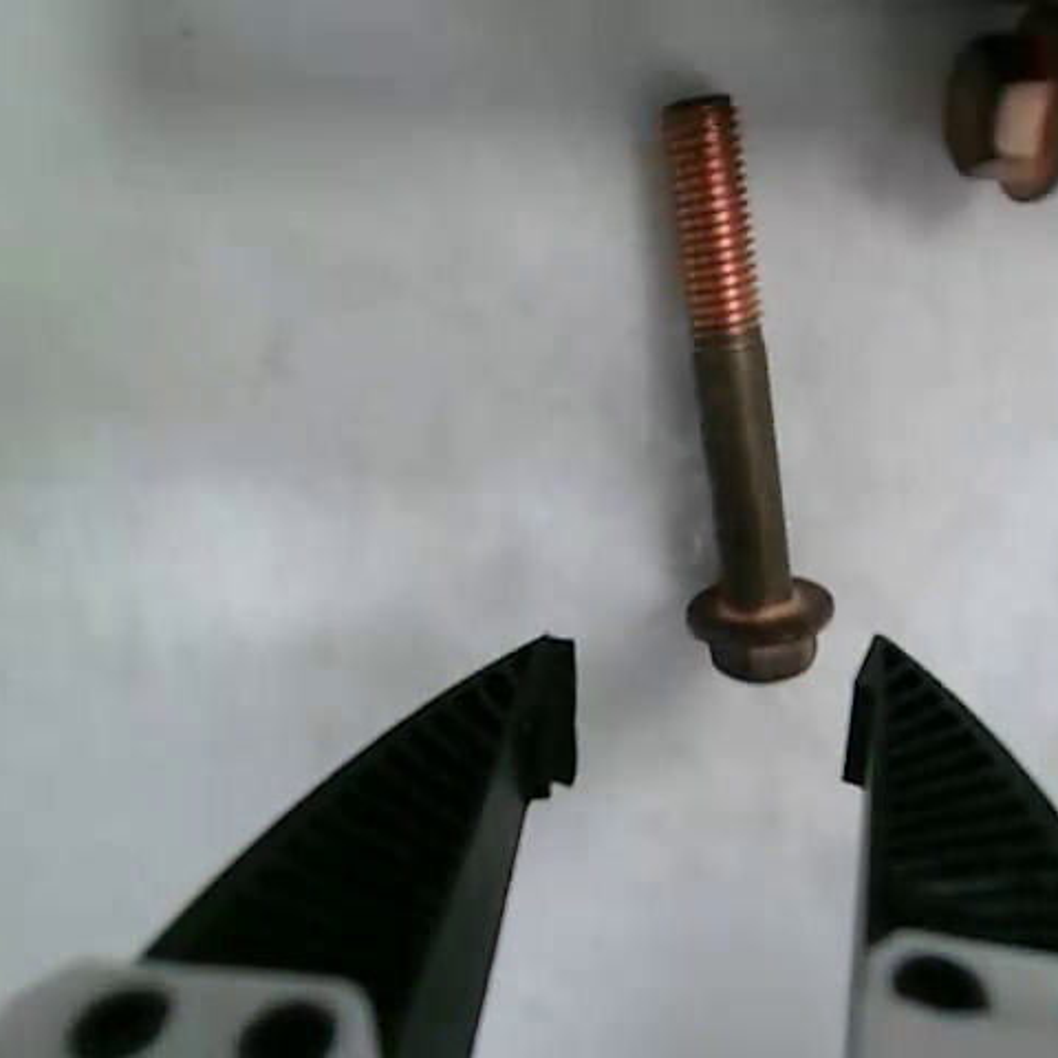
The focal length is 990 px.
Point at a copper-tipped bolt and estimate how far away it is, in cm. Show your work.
Position in the image: (739, 397)
Edges: (734, 110), (762, 682)
Span in the image = sqrt((762 - 734)**2 + (682 - 110)**2) = 573 px
Physical span ~ 7.9 cm
Depth = focal length * physical span / span in the image = 990 * 7.9 / 573 = 13.6 cm
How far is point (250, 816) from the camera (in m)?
0.168
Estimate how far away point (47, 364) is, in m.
0.144
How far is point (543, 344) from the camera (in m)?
0.142
